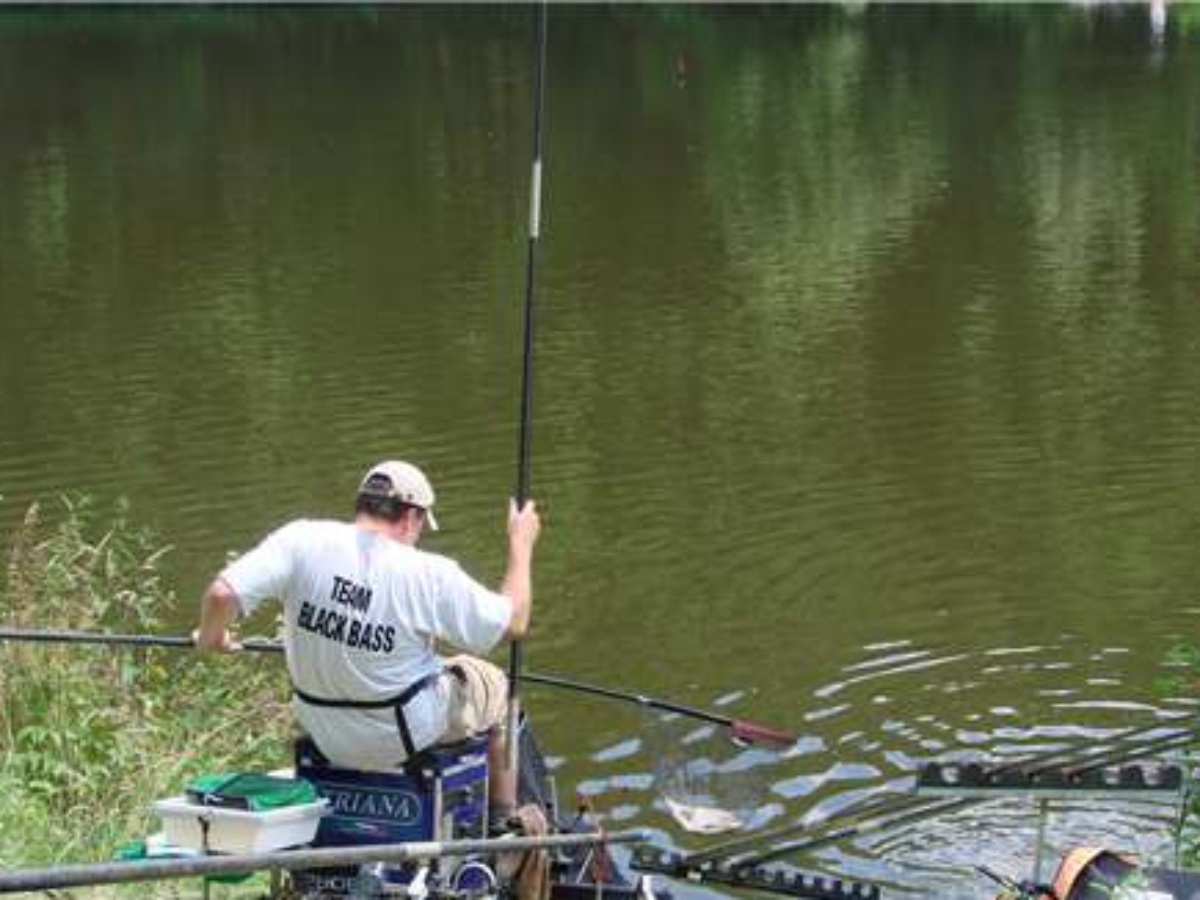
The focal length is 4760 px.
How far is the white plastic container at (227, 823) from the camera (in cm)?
1025.0
